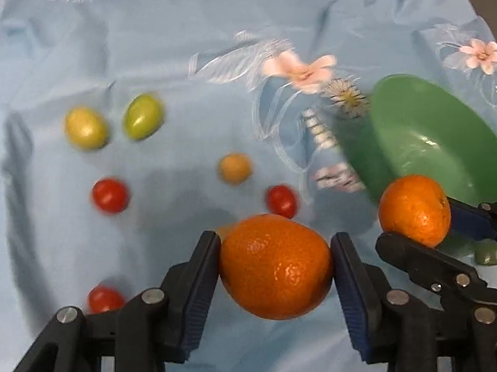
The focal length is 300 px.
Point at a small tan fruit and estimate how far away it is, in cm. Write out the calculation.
Pixel: (235, 168)
Opposite edges: (219, 176), (250, 161)
Size in pixels = √((250 - 219)² + (176 - 161)²) = 34 px
Actual size ≈ 2.9 cm
Distance from the camera = focal length × actual size / size in pixels = 300 × 2.9 / 34 = 25.6 cm
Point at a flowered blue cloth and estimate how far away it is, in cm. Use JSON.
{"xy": [205, 40], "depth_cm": 35.5}
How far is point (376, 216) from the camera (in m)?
0.237
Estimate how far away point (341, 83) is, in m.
0.386
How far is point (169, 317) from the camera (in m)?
0.069
